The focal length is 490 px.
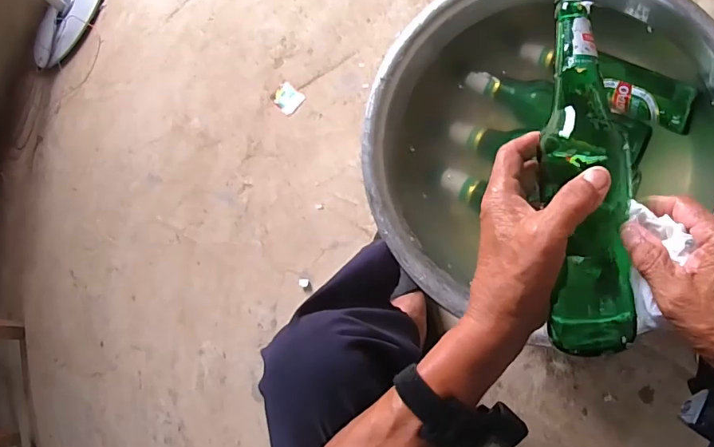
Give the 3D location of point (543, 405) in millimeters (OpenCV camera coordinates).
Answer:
(286, 302, 718)

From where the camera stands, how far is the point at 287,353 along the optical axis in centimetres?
37.4

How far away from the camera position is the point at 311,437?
0.360 m

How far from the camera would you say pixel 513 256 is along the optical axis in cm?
28.7

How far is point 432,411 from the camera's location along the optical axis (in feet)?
1.001

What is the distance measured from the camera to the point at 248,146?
0.978m

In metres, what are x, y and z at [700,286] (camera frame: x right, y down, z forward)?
(0.200, 0.041, 0.238)

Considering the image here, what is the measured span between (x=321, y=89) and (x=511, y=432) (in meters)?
0.769

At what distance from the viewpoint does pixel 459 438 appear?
1.047 ft

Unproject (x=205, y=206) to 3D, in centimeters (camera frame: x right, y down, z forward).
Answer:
(-32.2, -3.1, 99.3)

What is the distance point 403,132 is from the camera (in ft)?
1.914

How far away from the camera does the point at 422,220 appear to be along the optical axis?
0.557 m

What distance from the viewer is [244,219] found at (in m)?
0.955
